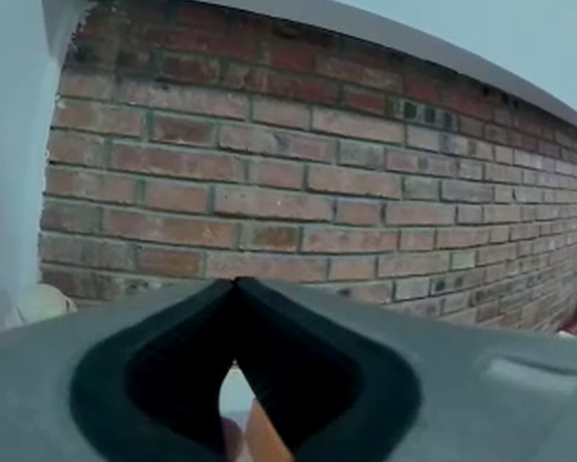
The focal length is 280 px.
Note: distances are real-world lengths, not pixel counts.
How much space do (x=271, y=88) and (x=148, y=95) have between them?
23.0cm

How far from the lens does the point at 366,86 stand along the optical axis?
0.559 meters

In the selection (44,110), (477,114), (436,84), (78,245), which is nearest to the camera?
(44,110)

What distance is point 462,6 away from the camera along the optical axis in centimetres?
45.4

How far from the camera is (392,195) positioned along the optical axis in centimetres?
63.1

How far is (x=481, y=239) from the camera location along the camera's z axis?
782 mm

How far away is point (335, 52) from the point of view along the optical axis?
0.519m

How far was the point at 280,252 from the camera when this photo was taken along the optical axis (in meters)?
0.559

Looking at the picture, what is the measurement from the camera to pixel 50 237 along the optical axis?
1.322ft

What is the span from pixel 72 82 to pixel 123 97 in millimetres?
100

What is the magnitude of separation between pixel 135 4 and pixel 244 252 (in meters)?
0.512

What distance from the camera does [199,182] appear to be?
1.572ft

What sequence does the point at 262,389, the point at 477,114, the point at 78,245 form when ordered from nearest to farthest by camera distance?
the point at 262,389
the point at 78,245
the point at 477,114

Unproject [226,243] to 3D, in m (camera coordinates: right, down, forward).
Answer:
(-0.110, 0.024, 0.515)

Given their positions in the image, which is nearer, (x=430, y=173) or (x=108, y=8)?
(x=108, y=8)

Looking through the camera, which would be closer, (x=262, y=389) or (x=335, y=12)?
(x=262, y=389)

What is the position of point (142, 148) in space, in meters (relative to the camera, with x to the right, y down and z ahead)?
(-0.246, -0.131, 0.428)

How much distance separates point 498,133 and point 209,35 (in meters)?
0.857

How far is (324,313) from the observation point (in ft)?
0.293

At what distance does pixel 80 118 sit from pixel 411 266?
759mm

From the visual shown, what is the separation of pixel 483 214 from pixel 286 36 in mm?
713

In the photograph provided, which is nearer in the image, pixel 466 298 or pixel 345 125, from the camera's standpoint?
pixel 345 125

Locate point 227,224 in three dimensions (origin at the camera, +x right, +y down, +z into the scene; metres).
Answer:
(-0.107, -0.009, 0.510)
